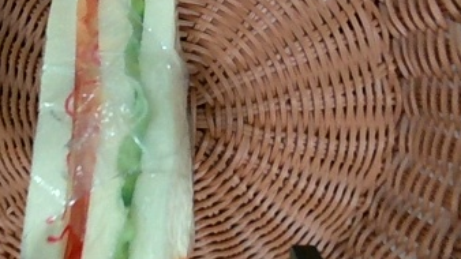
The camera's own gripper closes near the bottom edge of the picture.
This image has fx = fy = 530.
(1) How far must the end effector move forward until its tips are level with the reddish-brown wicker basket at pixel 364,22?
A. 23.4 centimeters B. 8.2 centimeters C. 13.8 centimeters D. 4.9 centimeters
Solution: B.
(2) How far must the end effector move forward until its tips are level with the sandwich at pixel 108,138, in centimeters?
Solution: 1.6 centimeters.
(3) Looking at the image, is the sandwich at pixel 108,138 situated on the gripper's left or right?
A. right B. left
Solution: B.
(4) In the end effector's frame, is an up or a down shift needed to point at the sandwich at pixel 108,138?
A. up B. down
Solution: A.
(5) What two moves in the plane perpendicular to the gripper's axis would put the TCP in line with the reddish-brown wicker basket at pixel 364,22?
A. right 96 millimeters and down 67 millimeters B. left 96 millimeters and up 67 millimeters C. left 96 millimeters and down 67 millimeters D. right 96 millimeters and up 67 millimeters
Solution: D.
